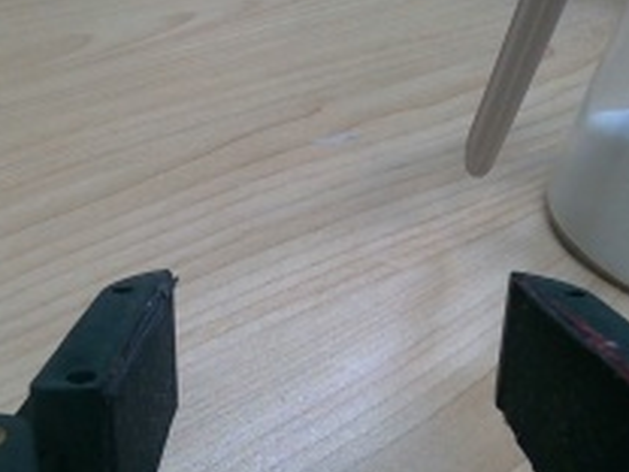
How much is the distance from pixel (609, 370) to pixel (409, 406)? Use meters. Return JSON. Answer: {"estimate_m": 0.078}
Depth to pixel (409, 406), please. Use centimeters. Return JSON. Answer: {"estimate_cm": 14.8}
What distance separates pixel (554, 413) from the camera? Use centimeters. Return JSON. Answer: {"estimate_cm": 8.6}
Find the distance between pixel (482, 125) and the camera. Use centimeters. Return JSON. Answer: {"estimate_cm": 18.0}
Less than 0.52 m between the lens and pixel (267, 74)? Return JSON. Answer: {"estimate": true}
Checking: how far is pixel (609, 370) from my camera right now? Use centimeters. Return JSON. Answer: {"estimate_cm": 7.5}
